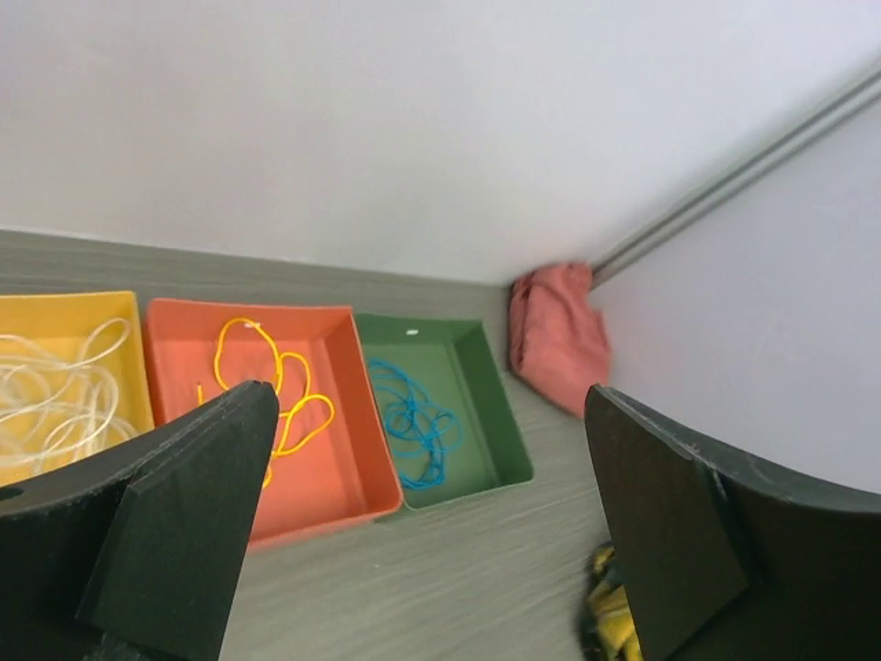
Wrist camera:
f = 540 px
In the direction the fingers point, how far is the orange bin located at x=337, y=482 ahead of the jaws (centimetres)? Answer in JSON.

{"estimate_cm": 13.4}

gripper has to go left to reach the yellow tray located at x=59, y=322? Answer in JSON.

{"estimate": true}

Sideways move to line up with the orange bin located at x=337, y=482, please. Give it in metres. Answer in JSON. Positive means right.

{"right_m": -0.092}

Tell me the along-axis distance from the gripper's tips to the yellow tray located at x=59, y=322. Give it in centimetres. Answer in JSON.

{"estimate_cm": 18.0}

